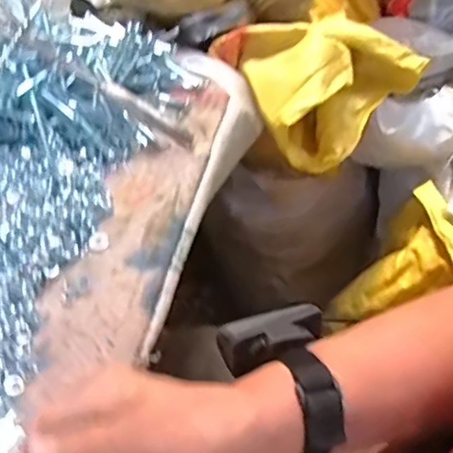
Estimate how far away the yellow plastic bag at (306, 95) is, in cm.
68.9
